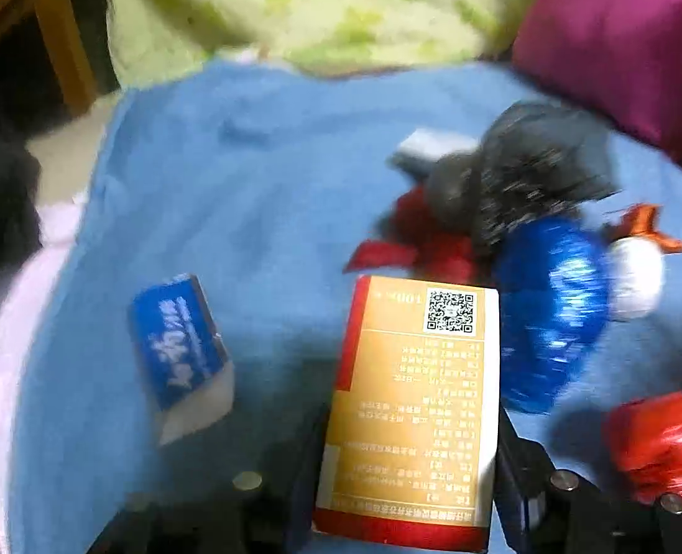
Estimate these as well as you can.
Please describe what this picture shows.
A black gripper is around an orange-and-red box above a blue cloth, with a small blue-and-white box and several crumpled or shiny items lying nearby.
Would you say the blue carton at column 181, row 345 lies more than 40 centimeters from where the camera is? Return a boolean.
false
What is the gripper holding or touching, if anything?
It appears to be holding a box with small printed text between its jaws.
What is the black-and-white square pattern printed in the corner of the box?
A QR code
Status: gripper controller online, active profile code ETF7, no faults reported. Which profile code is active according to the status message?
ETF7
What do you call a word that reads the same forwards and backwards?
A word that reads the same in both directions is called a palindrome.
